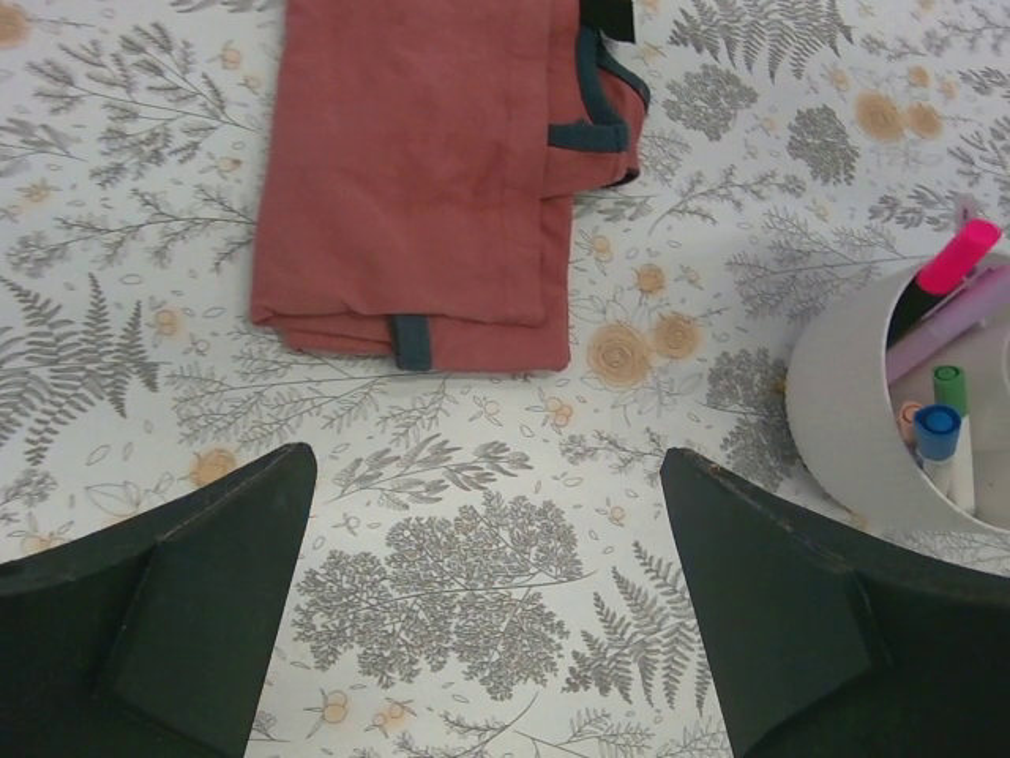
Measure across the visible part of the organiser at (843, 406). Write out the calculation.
Physical span: about 13.3 cm
Edge pixels: (830, 304), (944, 530)
Apparent span = sqrt((944 - 830)^2 + (530 - 304)^2) = 253 px
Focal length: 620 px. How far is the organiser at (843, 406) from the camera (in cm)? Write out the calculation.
Depth = focal length * physical span / apparent span = 620 * 13.3 / 253 = 32.6 cm
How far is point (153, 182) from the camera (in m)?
0.335
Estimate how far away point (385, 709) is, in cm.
31.1
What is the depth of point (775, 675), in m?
0.091
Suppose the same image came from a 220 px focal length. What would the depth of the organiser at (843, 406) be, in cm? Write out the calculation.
Depth = focal length * physical span / apparent span = 220 * 13.3 / 253 = 11.6 cm
